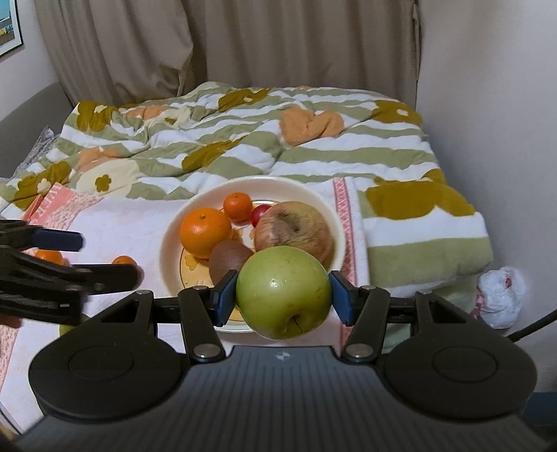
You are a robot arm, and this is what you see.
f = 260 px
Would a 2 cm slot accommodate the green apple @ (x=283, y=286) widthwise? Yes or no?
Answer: no
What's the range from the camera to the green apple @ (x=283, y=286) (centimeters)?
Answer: About 11 cm from the camera.
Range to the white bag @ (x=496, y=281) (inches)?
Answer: 18 in, roughly.
